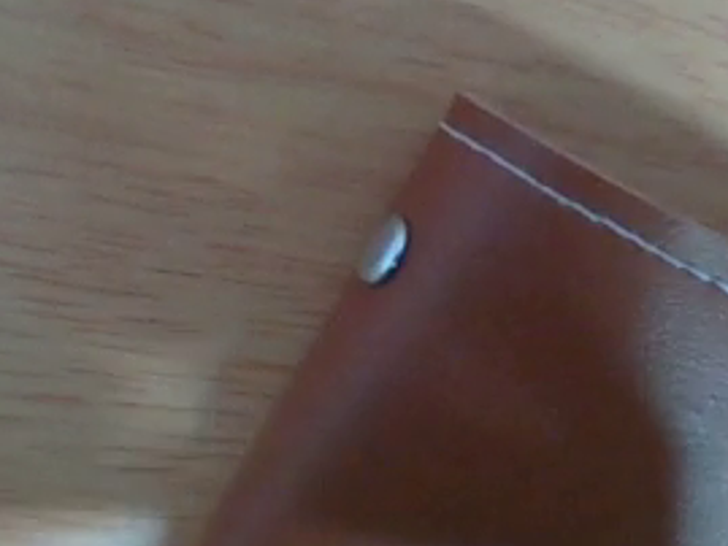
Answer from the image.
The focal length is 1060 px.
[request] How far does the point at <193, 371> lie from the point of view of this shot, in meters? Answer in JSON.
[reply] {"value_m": 0.11}
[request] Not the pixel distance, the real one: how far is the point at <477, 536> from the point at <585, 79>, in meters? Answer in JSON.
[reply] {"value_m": 0.05}
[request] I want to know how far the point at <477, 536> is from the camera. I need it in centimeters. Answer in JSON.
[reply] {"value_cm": 10}
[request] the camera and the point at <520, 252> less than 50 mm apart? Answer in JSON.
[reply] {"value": false}
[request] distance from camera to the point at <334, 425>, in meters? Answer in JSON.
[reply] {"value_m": 0.10}
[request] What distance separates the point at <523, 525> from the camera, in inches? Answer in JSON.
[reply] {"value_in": 4}
